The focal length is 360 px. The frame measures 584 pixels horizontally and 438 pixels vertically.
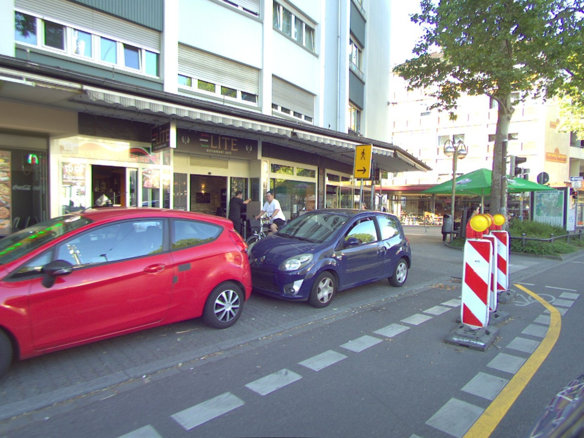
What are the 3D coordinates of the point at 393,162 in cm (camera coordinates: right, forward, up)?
(534, 1940, 285)

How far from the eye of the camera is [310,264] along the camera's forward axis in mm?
5442

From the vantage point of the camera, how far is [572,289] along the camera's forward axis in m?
7.22

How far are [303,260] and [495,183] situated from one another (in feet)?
40.1

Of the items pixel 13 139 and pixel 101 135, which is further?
pixel 101 135

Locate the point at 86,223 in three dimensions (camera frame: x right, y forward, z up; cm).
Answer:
(-202, 348, -5)

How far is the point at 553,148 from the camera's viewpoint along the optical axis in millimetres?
31296

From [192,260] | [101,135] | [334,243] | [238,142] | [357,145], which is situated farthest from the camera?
[238,142]

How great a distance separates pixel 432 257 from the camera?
11.0m

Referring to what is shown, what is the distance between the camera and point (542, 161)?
3080 centimetres

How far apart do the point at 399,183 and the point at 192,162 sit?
86.9ft

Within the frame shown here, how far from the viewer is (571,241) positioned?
1295 cm

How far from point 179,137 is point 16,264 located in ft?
24.7

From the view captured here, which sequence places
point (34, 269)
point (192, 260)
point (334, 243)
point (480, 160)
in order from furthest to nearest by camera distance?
point (480, 160)
point (334, 243)
point (192, 260)
point (34, 269)

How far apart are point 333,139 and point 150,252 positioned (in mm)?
8534

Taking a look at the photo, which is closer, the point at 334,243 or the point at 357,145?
the point at 334,243

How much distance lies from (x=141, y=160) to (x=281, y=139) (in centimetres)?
481

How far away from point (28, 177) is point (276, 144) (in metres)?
7.40

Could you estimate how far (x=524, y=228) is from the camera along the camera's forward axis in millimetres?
13558

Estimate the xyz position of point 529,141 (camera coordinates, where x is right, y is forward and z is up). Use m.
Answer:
(19.93, 31.20, 6.24)

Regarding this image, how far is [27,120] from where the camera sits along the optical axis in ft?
24.7

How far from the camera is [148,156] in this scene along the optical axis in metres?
9.51

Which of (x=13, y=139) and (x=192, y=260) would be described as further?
(x=13, y=139)
